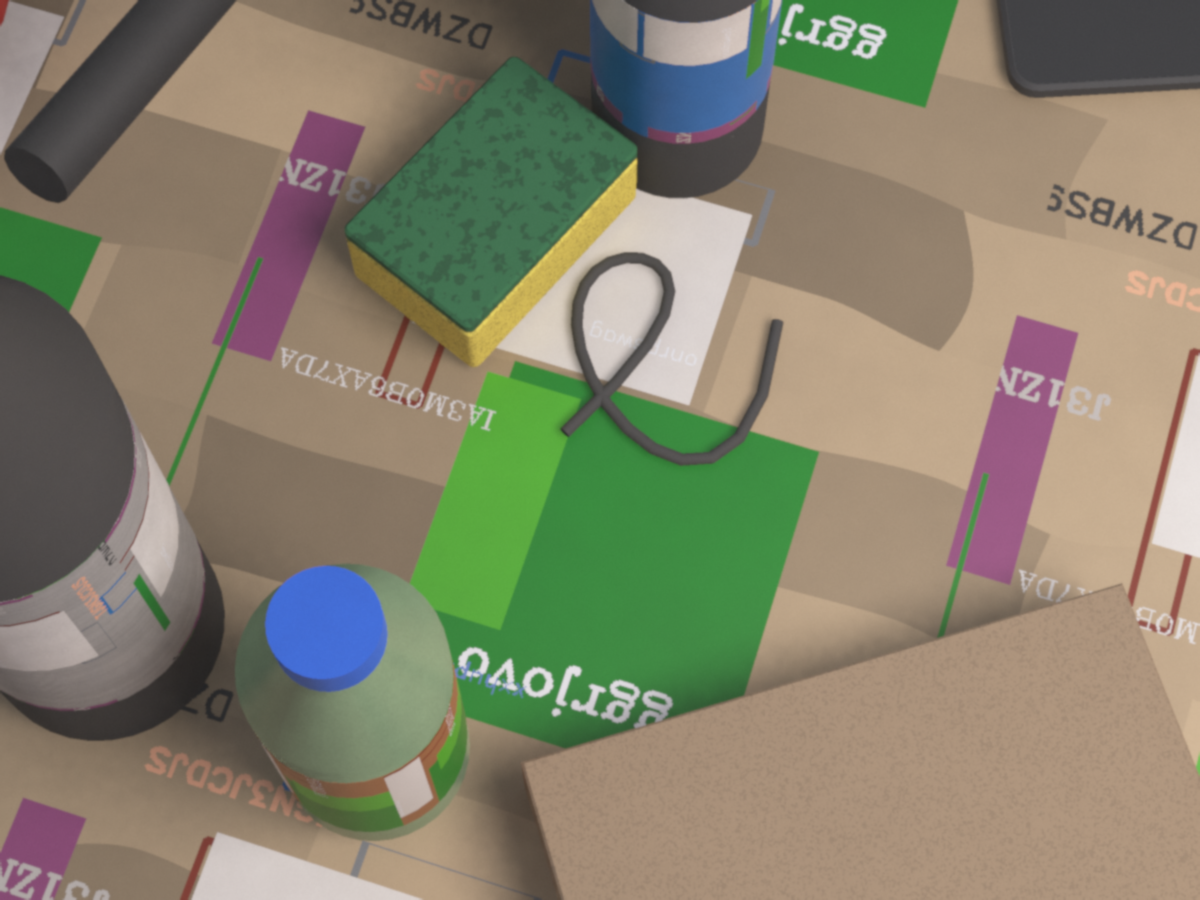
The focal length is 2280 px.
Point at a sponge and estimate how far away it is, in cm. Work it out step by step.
Pixel: (493, 210)
Edges: (399, 309), (586, 108)
Apparent size = sqrt((586 - 399)^2 + (309 - 108)^2) = 275 px
Actual size: about 9.1 cm
Depth = focal length * actual size / apparent size = 2280 * 9.1 / 275 = 75.4 cm
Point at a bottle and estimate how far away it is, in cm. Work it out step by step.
Pixel: (355, 700)
Edges: (252, 728), (455, 677)
Apparent size = sqrt((455 - 252)^2 + (728 - 677)^2) = 209 px
Actual size: about 5.6 cm
Depth = focal length * actual size / apparent size = 2280 * 5.6 / 209 = 61.1 cm
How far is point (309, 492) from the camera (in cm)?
74.6
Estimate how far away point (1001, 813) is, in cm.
67.3
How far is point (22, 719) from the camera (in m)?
0.720
